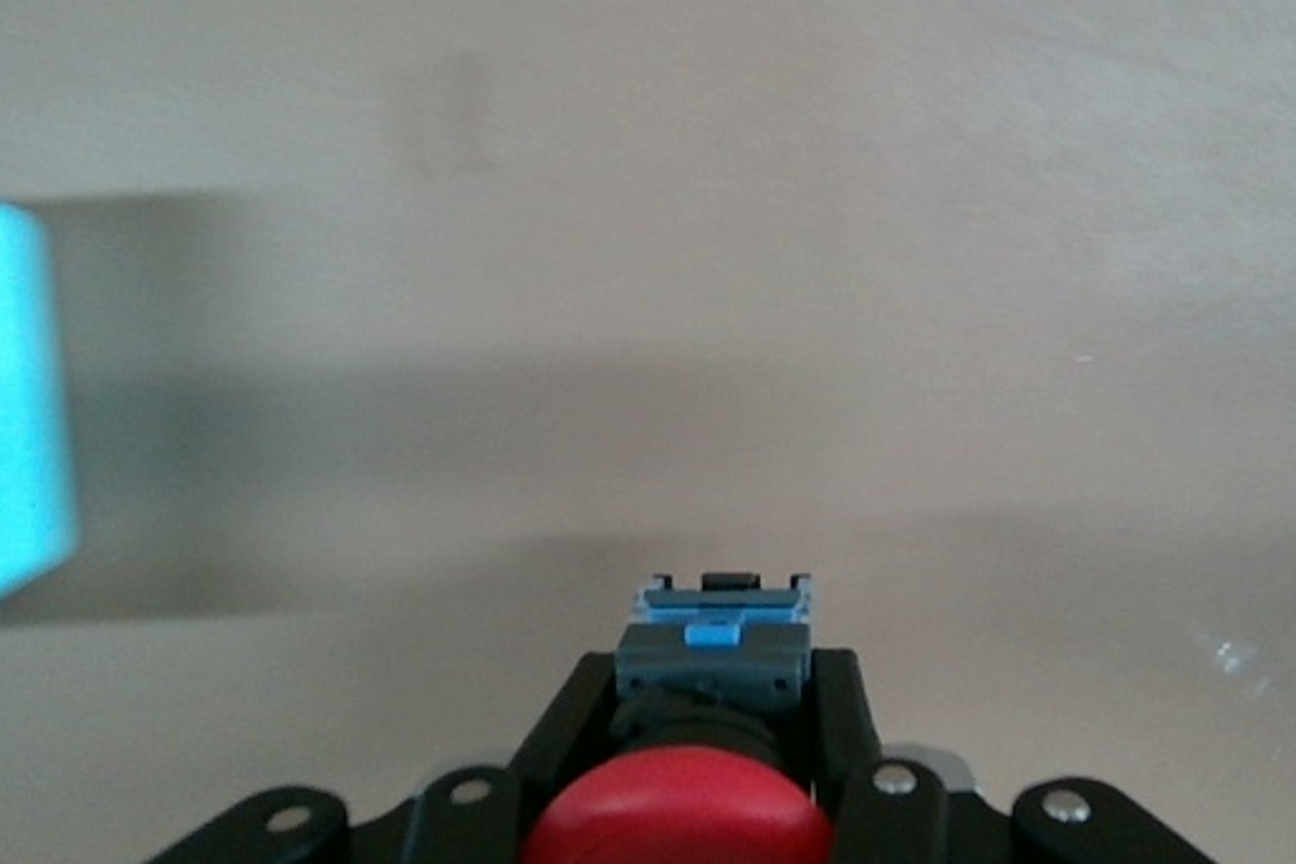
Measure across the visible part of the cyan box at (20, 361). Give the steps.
Real span ≈ 9.2 cm
Edges: (20, 210), (20, 587)
Span in pixels = 587 - 210 = 377 px
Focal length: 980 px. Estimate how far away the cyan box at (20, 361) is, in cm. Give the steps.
Distance = focal length · real span / span in pixels = 980 · 9.2 / 377 = 23.9 cm
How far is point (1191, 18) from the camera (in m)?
0.245
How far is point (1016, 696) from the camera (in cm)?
25.8
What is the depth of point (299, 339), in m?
0.252
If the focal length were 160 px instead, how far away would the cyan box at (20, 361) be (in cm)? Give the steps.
Distance = focal length · real span / span in pixels = 160 · 9.2 / 377 = 3.9 cm
